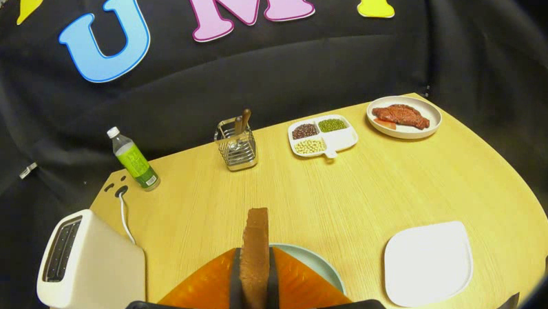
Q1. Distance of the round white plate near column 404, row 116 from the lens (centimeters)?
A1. Its depth is about 49.4 centimeters.

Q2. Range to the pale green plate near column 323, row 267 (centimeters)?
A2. Roughly 26.5 centimeters from the viewpoint.

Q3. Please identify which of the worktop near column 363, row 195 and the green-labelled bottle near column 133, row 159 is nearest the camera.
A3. The worktop, by the look of it.

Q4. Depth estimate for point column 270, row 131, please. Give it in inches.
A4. It's 25.3 inches away.

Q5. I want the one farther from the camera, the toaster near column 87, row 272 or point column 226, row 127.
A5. Probably point column 226, row 127.

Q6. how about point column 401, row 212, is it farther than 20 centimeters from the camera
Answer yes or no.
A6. yes

